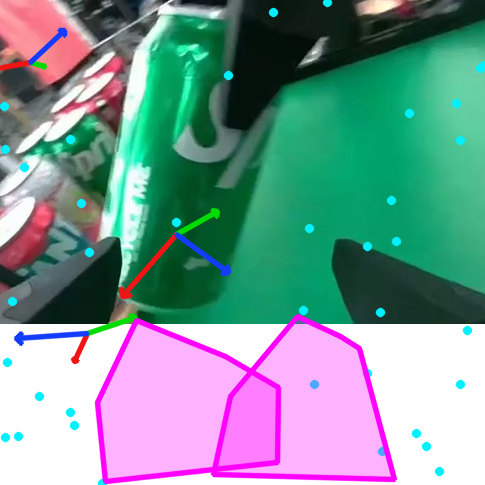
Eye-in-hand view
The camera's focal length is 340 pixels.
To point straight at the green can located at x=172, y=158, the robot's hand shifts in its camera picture up.
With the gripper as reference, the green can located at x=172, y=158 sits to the left.
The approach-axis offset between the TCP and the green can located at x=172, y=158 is 0.03 meters.
